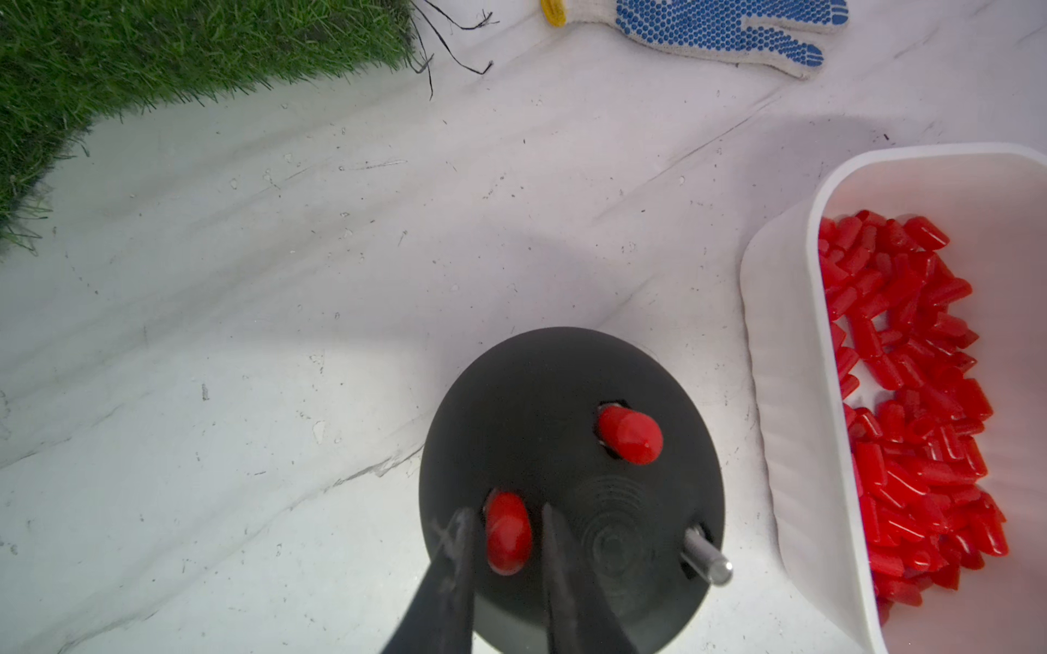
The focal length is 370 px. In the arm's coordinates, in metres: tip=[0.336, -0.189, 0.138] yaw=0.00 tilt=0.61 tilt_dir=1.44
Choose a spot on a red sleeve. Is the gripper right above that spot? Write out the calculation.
Red sleeve: pixel (507, 536)
Spot straight below the gripper: (515, 530)
Gap right in the picture ≈ -0.002 m
Gap up in the picture ≈ 0.002 m
Picture right, in the arm's axes = (cos(yaw), sin(yaw)) = (cos(0.00), sin(0.00)) = (1.000, 0.000)
Picture up, in the arm's axes = (-sin(yaw), cos(yaw)) = (0.000, 1.000)
Move = gap right · picture right + gap up · picture up = -0.002 · (1.000, 0.000) + 0.002 · (0.000, 1.000) = (-0.002, 0.002) m
Goal = tip + move = (0.336, -0.189) + (-0.002, 0.002) = (0.334, -0.187) m
Distance to move = √((-0.002)² + 0.002²) = 0.003 m
Lined up (within 0.02 m)? 0.003 < 0.02, so yes
